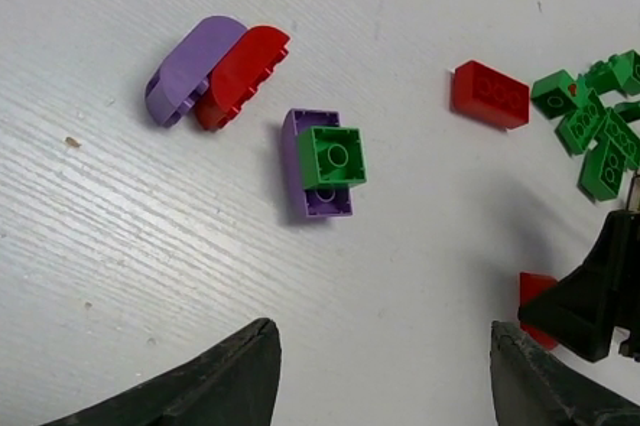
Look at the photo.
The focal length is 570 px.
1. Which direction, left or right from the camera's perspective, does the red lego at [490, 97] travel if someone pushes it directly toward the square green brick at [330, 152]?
left
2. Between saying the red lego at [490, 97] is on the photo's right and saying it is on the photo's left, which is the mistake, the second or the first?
the second
